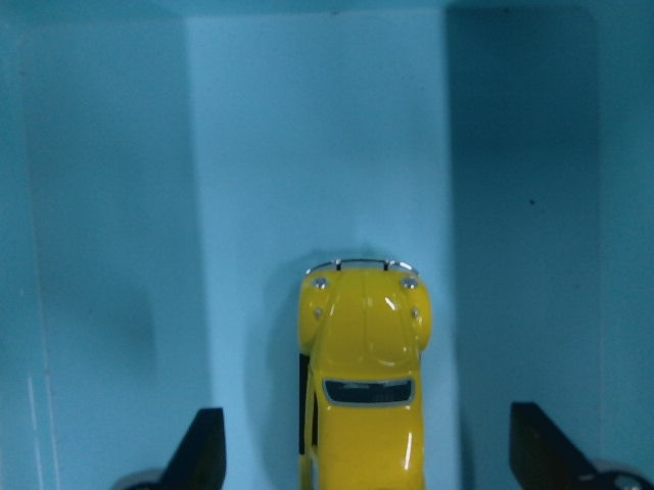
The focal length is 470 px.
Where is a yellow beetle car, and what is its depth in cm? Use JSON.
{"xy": [364, 329], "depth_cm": 14.9}
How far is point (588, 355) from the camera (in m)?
0.18
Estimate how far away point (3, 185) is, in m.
0.16
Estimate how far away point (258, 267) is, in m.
0.17
